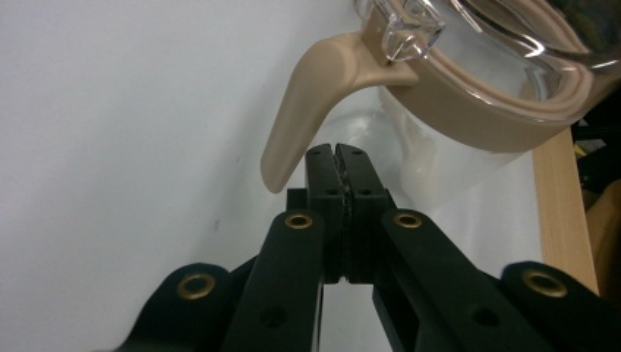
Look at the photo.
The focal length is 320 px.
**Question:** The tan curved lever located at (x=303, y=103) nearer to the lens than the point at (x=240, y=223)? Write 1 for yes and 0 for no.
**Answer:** 1

